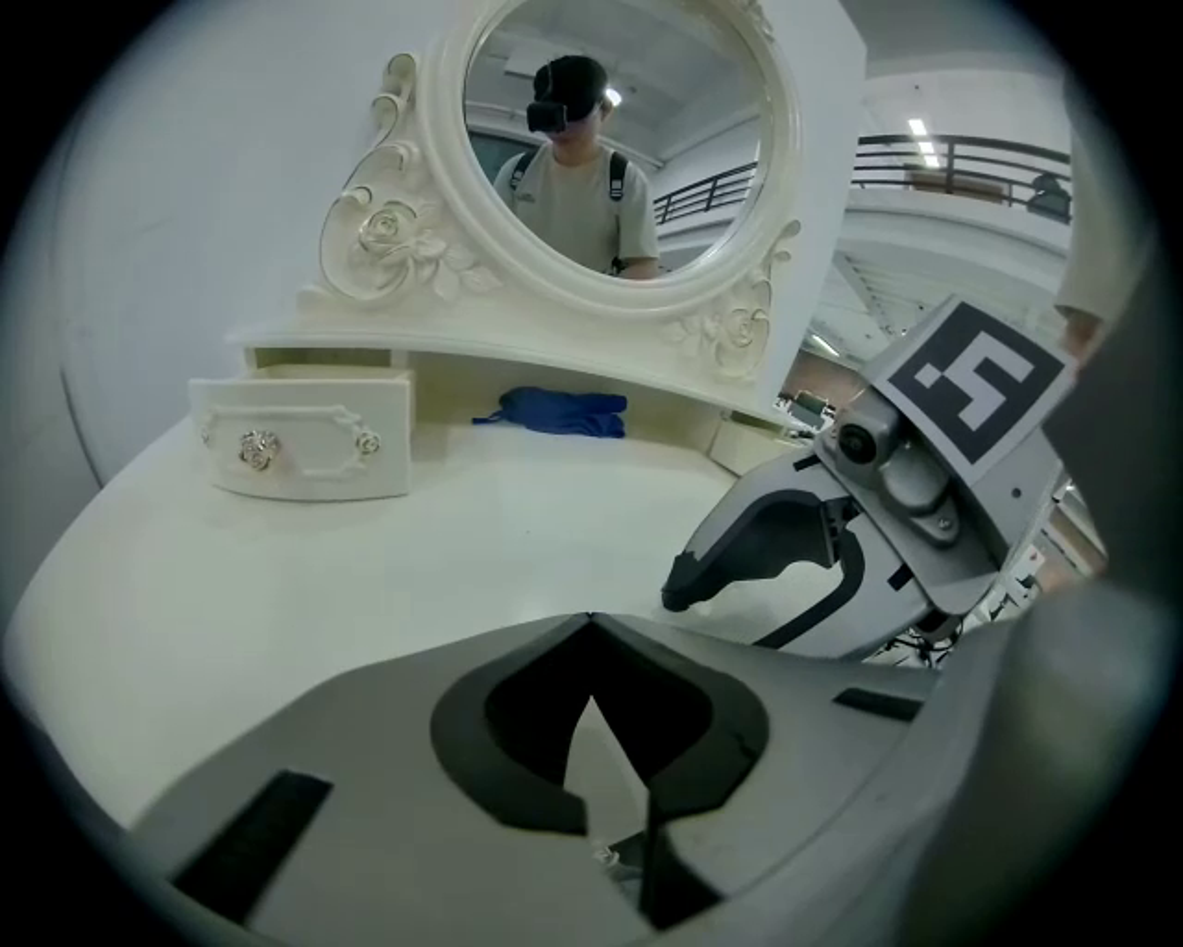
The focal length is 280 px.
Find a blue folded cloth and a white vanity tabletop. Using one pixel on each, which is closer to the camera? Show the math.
Blue folded cloth: pixel (551, 411), depth ≈ 32.0 cm
White vanity tabletop: pixel (370, 576), depth ≈ 11.4 cm
Compare the depths: 11.4 < 32.0
Closer: white vanity tabletop
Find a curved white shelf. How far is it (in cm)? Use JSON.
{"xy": [501, 352], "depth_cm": 22.3}
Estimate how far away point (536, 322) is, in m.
0.32
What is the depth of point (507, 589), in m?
0.14
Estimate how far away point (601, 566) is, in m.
0.17
